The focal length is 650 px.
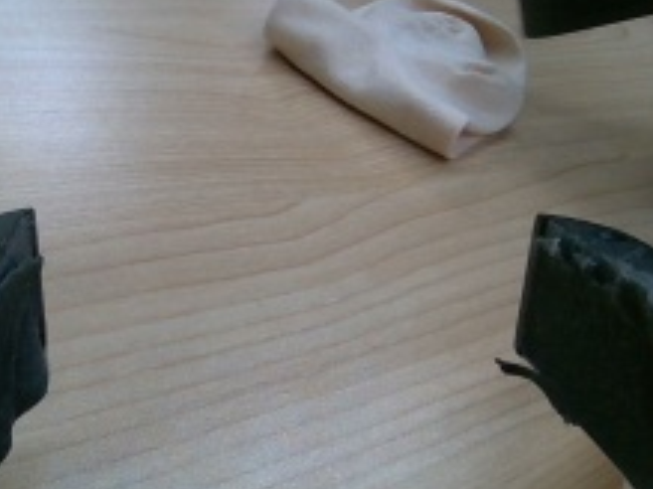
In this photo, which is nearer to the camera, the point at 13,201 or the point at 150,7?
the point at 13,201

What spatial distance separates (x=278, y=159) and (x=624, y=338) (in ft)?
0.43

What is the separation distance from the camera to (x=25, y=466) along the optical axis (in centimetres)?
11.0

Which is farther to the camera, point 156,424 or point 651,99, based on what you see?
point 651,99

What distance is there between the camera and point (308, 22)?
0.759 feet

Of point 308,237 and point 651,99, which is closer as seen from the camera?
point 308,237

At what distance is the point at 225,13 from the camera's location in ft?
0.84

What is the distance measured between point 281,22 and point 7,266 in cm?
17.7

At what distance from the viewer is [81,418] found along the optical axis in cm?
12.0

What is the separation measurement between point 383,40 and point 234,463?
166 mm

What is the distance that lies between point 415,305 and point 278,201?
0.05 m

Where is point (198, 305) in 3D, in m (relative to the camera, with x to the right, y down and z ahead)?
(-0.030, 0.014, 0.150)

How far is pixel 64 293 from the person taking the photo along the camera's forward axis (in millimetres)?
139

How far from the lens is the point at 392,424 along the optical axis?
0.15 m

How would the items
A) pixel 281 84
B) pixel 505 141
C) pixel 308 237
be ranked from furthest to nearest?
pixel 505 141 > pixel 281 84 > pixel 308 237

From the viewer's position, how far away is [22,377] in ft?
0.27

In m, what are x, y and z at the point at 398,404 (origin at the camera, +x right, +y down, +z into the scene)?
(0.016, 0.036, 0.152)

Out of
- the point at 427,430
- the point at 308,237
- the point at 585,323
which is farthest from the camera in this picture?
the point at 308,237

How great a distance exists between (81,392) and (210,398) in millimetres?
27

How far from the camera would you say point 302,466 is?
0.433ft

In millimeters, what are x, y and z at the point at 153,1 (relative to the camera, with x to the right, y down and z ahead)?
(-67, -95, 244)

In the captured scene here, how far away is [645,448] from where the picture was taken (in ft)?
0.27

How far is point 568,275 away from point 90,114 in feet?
0.47
